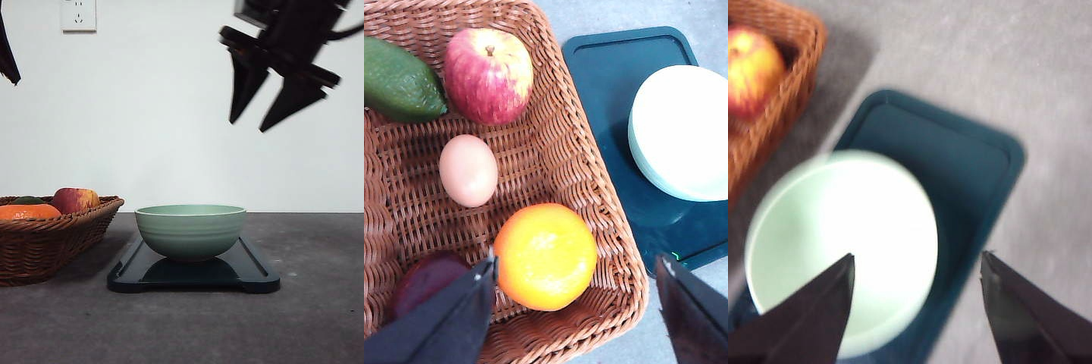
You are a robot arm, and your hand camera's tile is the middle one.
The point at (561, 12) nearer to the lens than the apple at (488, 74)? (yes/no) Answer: no
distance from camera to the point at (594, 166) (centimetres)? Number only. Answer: 28.3
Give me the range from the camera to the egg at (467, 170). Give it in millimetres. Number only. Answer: 275
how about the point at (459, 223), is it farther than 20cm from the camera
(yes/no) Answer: yes
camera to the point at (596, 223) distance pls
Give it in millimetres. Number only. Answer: 284
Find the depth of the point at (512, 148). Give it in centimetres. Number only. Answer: 33.1
